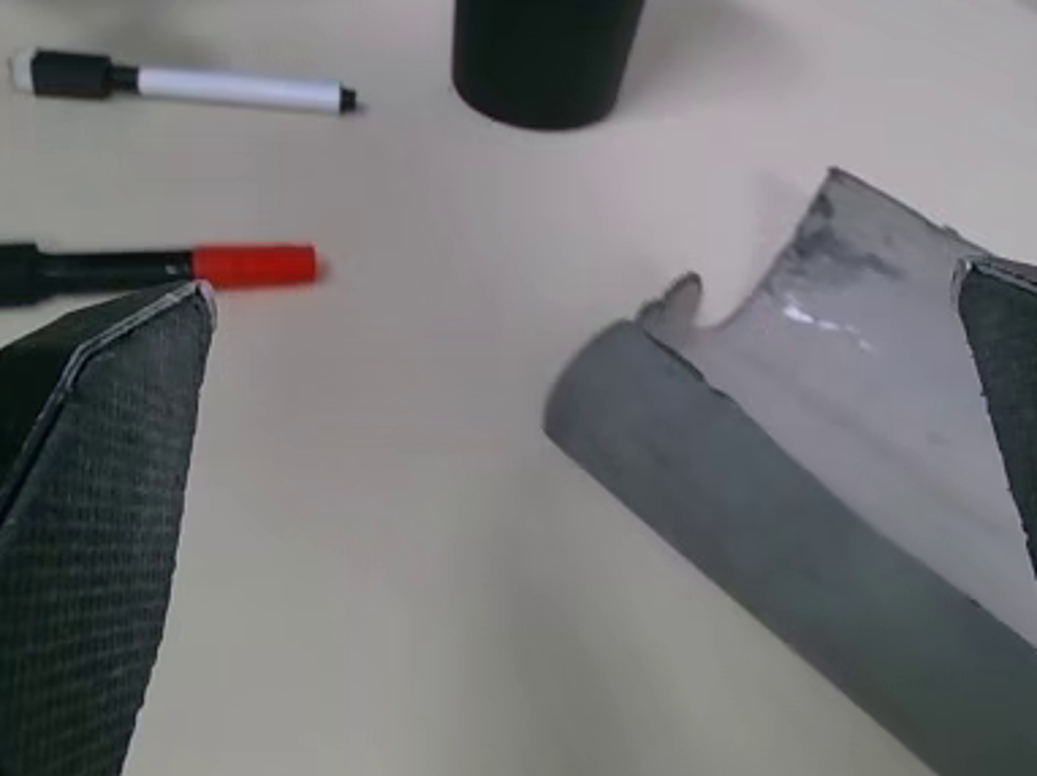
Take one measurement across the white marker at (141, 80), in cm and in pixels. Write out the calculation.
Physical size ≈ 10.9 cm
Endpoints: (11, 71), (358, 96)
Apparent size = √((358 - 11)² + (96 - 71)²) = 348 px
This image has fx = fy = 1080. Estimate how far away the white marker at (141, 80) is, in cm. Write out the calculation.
Depth = focal length × physical size / apparent size = 1080 × 10.9 / 348 = 33.8 cm
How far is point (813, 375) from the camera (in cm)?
27.5
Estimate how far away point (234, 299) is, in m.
0.275
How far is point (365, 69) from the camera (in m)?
0.372
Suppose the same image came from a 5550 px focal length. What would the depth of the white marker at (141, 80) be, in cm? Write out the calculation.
Depth = focal length × physical size / apparent size = 5550 × 10.9 / 348 = 173.8 cm
